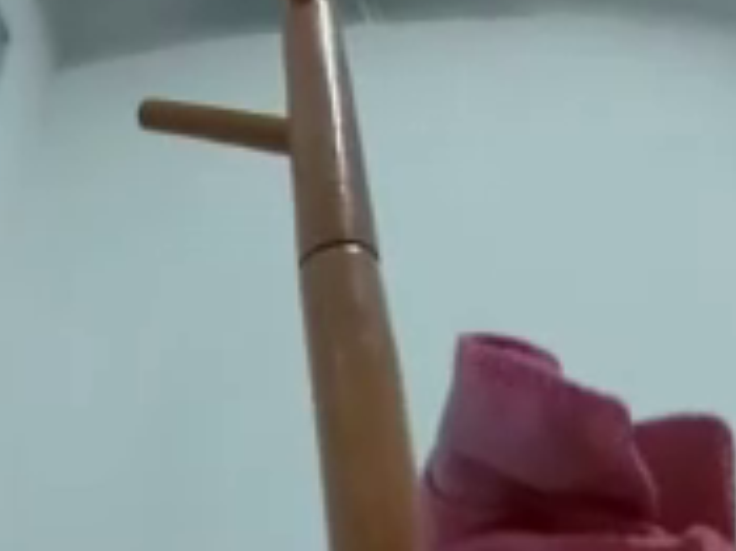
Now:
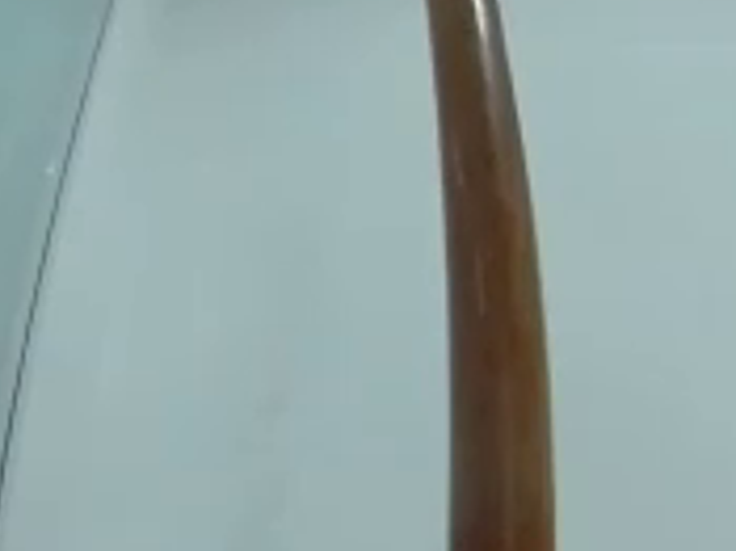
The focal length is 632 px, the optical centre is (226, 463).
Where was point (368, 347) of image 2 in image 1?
[259, 493]
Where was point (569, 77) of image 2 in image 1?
[439, 195]
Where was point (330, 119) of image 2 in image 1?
[204, 253]
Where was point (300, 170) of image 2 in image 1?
[177, 308]
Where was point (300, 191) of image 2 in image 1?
[179, 330]
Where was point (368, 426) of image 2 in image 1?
out of view
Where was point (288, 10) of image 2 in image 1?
[157, 137]
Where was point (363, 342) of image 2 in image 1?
[255, 489]
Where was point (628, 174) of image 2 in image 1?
[504, 291]
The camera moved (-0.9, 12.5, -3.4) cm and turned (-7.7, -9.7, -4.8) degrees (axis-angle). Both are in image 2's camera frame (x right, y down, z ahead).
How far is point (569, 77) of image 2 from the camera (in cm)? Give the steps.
In image 1: (439, 195)
Lens distortion: too large to triangulate
Depth by eye: about 111.0 cm
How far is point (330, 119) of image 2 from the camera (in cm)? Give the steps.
In image 1: (204, 253)
Lens distortion: too large to triangulate
Depth by eye: about 122.5 cm
